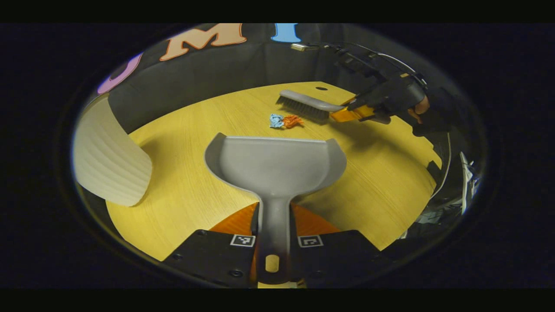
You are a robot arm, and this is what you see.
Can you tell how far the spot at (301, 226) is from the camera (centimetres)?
9.3 centimetres
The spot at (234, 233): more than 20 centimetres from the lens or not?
No
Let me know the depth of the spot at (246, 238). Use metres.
0.070 metres
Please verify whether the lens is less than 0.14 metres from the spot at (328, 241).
Yes
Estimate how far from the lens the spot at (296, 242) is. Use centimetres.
6.8 centimetres
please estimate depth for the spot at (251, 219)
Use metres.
0.101 metres
